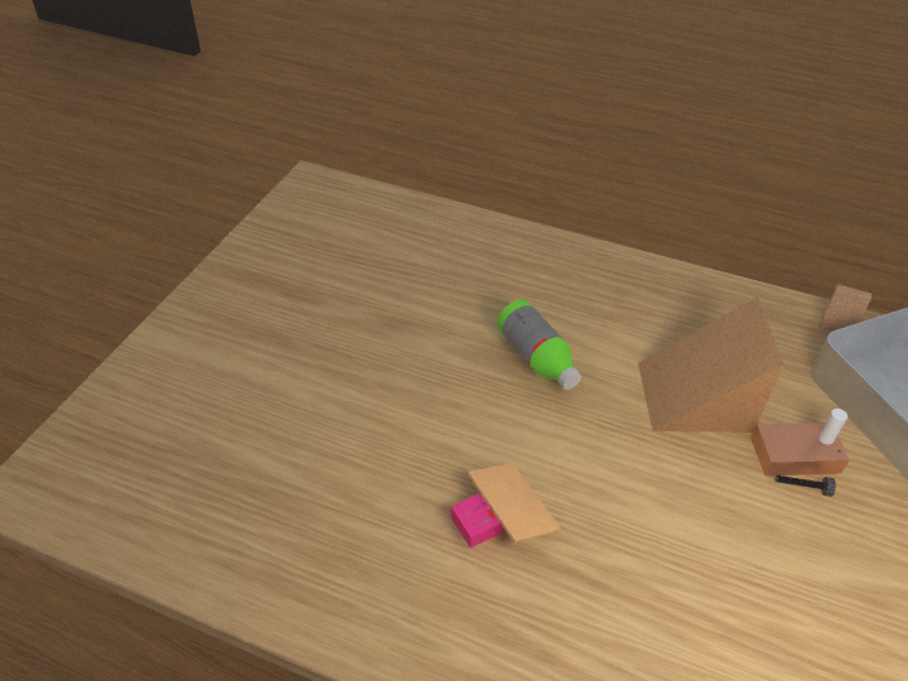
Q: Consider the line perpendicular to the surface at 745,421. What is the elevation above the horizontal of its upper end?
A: 0°.
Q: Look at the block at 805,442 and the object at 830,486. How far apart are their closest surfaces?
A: 0.8cm.
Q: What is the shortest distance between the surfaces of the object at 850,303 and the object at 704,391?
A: 17.4cm.
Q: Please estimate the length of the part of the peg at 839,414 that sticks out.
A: 5.0cm.
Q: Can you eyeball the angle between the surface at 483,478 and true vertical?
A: 69°.
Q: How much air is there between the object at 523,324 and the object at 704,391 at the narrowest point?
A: 9.8cm.
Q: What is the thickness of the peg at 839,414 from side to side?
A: 2.0cm.
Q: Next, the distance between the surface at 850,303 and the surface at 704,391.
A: 31.0cm.
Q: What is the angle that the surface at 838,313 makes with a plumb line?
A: 0°.
